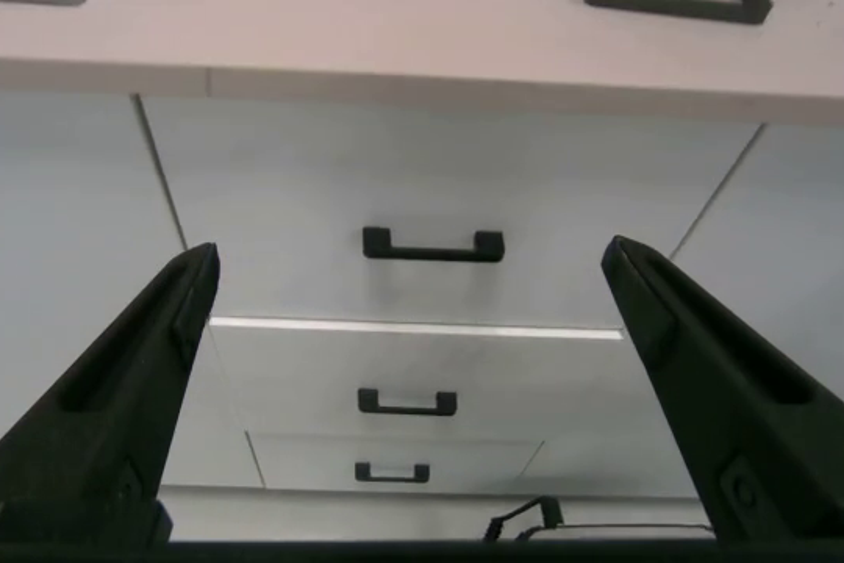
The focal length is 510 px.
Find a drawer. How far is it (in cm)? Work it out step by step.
Location: (294, 172)
Edge pixels: (178, 205), (688, 225)
Span in the image = √((688 - 178)² + (225 - 205)²) = 510 px
Actual span ≈ 35.7 cm
Depth = focal length × actual span / span in the image = 510 × 35.7 / 510 = 35.7 cm
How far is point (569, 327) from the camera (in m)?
0.455
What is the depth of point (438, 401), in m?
0.526
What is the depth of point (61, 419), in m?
0.077
